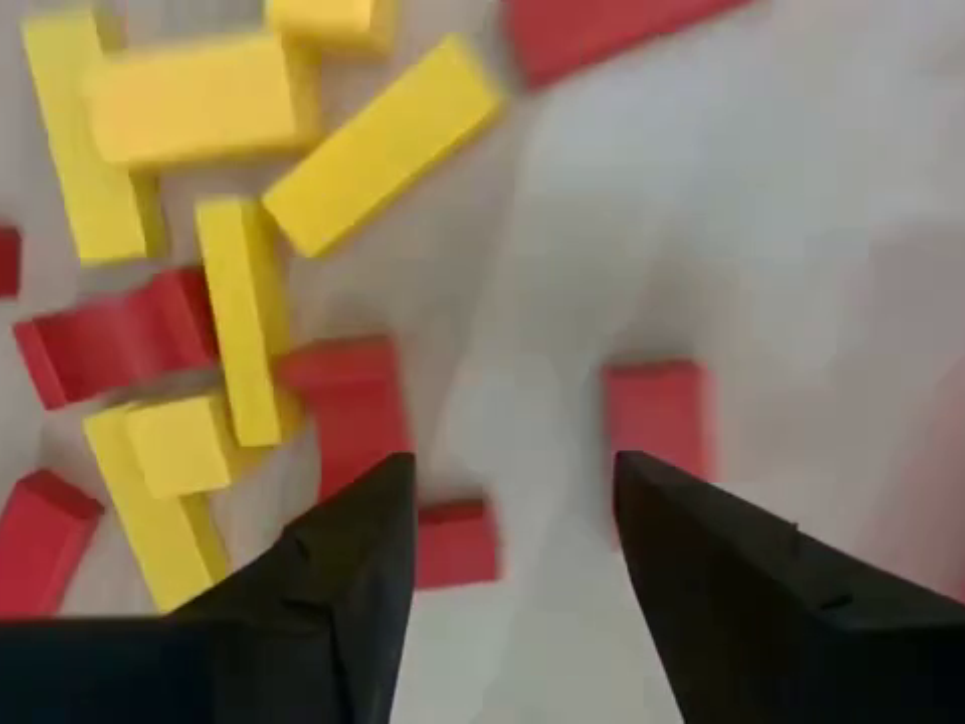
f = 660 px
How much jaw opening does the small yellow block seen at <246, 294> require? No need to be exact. 2 centimetres
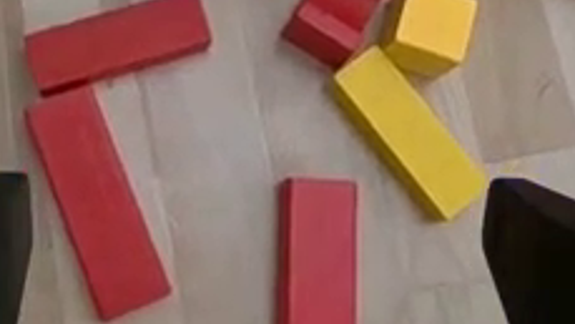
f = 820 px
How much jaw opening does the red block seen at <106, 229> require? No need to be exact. 3 centimetres
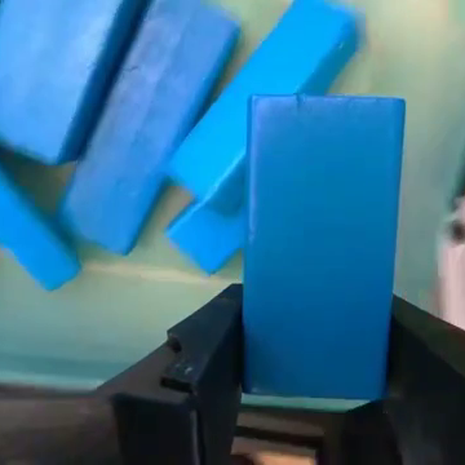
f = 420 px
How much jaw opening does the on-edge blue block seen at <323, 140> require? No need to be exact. 3 centimetres
